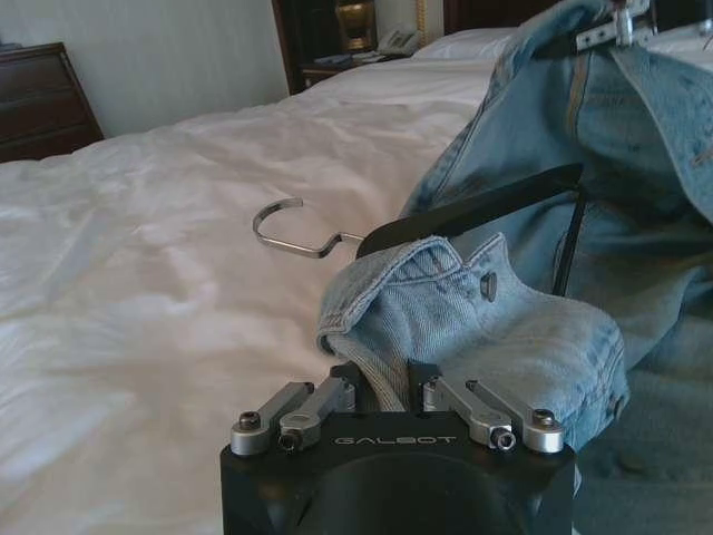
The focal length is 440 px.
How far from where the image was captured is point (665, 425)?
1.007 ft

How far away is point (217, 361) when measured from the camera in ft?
1.432

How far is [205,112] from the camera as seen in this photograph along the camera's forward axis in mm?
3309

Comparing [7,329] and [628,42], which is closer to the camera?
[628,42]

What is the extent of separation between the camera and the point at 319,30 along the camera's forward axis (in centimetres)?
347.2

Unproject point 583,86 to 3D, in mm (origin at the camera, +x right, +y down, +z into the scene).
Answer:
(186, -155, 361)

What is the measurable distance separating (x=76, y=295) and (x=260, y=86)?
340.8cm

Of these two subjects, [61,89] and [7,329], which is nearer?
[7,329]

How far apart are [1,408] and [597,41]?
59.4 centimetres

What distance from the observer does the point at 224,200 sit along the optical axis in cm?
76.7

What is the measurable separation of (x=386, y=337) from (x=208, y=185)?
0.701 m

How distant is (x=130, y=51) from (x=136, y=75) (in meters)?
0.143

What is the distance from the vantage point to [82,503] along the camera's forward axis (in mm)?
301

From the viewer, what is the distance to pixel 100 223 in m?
0.775

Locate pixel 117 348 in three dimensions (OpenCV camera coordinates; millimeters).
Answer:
(-254, 79, 460)

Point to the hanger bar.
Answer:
(468, 211)

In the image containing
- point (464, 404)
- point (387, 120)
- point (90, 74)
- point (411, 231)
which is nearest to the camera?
point (464, 404)

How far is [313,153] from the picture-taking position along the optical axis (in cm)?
94.5
